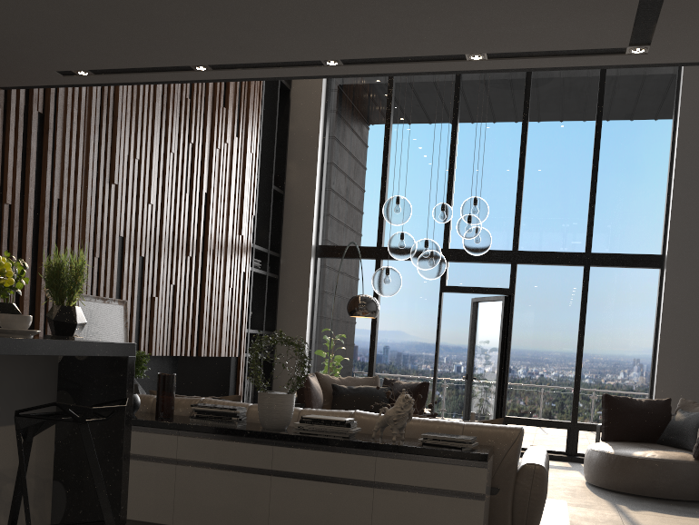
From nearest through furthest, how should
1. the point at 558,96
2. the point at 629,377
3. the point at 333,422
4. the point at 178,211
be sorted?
the point at 333,422
the point at 178,211
the point at 629,377
the point at 558,96

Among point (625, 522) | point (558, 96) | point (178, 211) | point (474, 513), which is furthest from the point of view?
point (558, 96)

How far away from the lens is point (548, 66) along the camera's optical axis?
4.20m

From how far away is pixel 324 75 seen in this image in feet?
14.8

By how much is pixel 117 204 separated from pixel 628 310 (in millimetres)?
6263

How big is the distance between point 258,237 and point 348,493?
252 inches

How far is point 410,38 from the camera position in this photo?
3940 mm

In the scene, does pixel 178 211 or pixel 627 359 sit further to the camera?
pixel 627 359

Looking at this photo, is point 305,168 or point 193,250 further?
point 305,168

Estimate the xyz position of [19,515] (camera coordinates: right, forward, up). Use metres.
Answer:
(-1.18, 2.70, -0.89)

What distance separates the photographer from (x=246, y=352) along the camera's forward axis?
9514 mm

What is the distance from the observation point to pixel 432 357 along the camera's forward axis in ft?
33.5

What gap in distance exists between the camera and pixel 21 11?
386 centimetres

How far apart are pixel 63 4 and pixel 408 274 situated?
7098 mm

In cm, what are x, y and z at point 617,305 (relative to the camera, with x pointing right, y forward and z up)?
(323, 975, -53)

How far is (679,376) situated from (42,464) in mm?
8100

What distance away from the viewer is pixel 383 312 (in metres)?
10.4

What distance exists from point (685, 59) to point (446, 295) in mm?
24076

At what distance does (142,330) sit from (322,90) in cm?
508

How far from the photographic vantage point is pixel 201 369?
336 inches

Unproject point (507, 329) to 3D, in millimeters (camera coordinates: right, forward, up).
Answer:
(1982, 10029, -842)

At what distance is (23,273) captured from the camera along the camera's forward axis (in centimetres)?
297

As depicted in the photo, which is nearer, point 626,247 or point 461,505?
point 461,505
